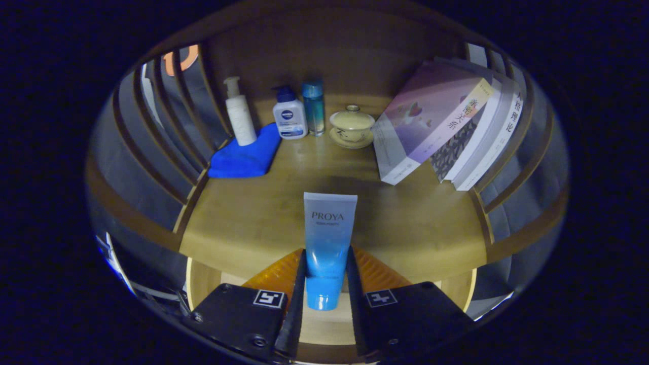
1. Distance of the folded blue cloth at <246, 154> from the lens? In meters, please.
about 0.269 meters
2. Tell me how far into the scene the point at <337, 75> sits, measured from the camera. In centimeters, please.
about 23.3 centimeters
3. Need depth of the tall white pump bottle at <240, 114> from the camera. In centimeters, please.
about 26.2 centimeters
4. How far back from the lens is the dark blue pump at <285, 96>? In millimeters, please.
about 237 millimeters
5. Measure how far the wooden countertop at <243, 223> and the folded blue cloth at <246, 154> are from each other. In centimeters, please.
about 14.6 centimeters
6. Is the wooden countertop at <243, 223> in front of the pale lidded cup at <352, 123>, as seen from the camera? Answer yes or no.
yes
